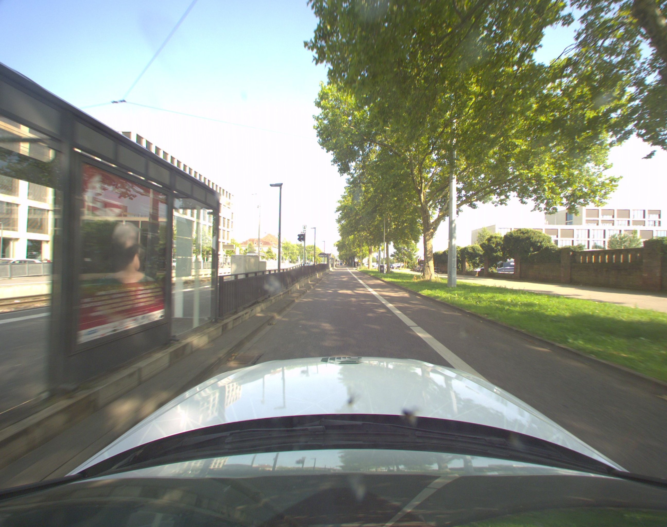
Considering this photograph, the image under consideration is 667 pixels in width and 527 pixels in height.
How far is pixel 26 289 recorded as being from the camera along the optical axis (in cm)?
1049

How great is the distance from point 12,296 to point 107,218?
36.2 meters

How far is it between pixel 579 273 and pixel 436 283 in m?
9.27

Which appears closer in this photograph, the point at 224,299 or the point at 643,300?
the point at 224,299

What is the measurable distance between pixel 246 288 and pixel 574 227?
10223 centimetres

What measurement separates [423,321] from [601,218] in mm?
108000

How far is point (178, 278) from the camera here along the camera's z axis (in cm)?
2036

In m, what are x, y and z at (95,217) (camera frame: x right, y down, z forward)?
(-34.98, -6.36, 36.01)

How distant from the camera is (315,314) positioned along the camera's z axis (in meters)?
7.52

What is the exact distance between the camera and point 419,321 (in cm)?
645

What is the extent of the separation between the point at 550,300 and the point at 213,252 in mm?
11414

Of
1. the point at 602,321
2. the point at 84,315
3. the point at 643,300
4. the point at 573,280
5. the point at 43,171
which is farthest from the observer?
the point at 573,280

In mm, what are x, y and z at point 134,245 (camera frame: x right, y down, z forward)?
(-17153, -1374, 21004)

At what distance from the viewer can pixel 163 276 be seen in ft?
61.6

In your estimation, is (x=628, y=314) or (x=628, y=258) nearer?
(x=628, y=314)

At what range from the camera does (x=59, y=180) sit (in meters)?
3.77

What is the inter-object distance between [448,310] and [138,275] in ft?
61.0

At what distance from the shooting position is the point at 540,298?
9.81 meters

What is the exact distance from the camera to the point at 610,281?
1458 cm

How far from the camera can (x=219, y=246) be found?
16.5 feet

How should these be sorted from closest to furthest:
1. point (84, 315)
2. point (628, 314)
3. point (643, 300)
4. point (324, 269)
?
point (84, 315), point (628, 314), point (643, 300), point (324, 269)

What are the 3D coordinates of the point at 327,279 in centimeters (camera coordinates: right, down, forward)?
(-103, 171, 2429)

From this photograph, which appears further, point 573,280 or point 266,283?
point 573,280
